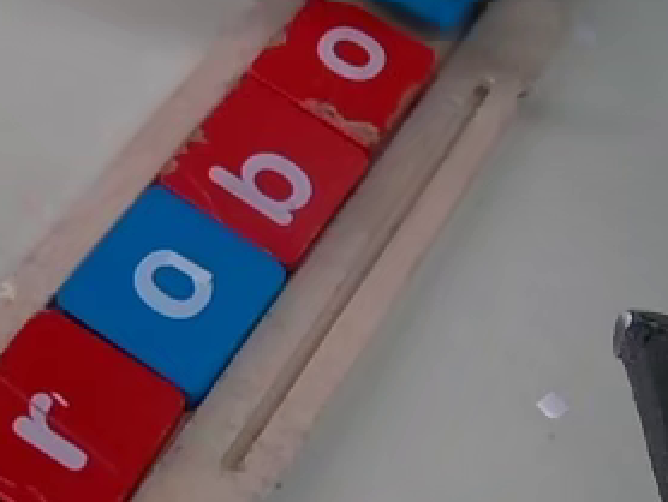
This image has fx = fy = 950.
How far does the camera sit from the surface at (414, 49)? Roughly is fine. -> Around 21 cm
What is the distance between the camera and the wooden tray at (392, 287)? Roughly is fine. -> Around 18 cm
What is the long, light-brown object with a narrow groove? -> It is a wooden holder with a row of letter tiles in it.
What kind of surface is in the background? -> A plain, pale grey-green surface
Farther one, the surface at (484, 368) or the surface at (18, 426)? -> The surface at (484, 368)
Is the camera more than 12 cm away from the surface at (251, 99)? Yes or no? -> Yes
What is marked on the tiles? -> White lowercase letters
